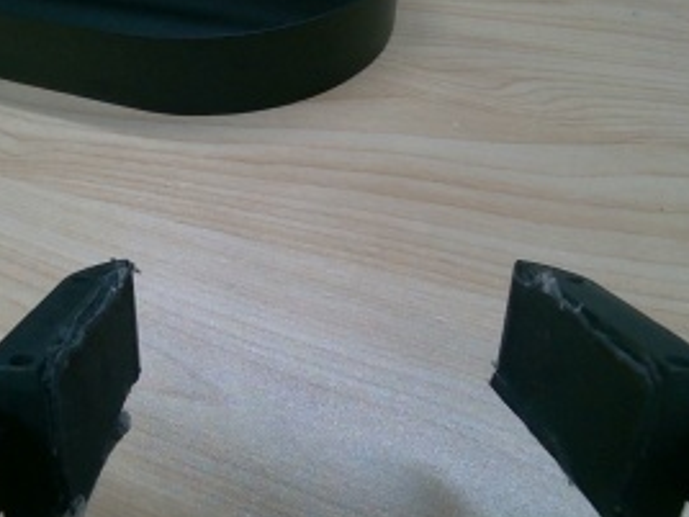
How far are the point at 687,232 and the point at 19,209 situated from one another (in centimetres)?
20.1

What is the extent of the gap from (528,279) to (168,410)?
84mm

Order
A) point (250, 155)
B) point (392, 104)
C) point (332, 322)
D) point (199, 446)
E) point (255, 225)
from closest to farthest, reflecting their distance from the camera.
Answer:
point (199, 446)
point (332, 322)
point (255, 225)
point (250, 155)
point (392, 104)

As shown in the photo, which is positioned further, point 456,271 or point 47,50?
point 47,50

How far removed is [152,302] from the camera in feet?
0.478

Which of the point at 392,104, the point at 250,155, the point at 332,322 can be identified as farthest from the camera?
the point at 392,104

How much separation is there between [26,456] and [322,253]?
106 millimetres

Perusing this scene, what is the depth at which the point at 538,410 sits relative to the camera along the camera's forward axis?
92 mm

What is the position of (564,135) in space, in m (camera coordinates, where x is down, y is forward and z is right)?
(-0.042, 0.203, 0.074)

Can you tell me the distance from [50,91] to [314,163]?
0.111 meters

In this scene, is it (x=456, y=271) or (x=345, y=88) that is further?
(x=345, y=88)

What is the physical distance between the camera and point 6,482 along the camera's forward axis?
0.207 feet

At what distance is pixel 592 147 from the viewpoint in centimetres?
19.9

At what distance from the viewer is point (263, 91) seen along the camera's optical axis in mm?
198

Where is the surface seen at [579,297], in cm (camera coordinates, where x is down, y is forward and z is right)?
(0.6, 8.6, 3.4)

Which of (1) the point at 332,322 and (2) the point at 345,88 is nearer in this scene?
(1) the point at 332,322

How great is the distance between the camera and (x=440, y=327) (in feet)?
0.483

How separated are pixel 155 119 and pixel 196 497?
13.6cm

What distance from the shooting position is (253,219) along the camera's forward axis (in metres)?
0.168

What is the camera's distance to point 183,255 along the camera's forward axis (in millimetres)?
157

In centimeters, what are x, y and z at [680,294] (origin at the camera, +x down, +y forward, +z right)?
(1.0, 16.0, 8.8)

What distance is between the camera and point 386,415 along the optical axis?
0.427 feet

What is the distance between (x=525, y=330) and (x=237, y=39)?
136 mm
